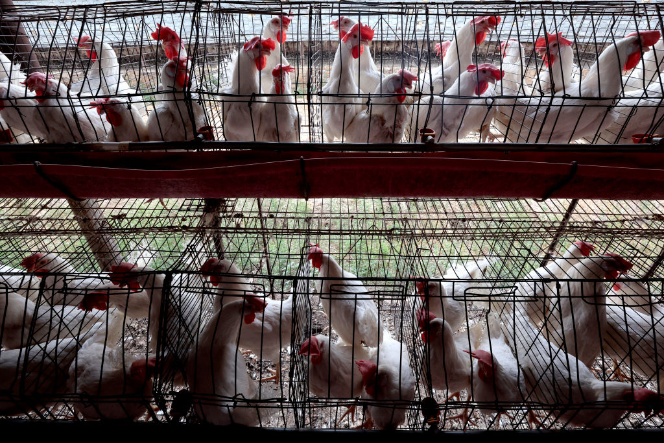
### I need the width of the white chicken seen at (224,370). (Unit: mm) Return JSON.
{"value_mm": 154}

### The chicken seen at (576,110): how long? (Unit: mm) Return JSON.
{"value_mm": 534}

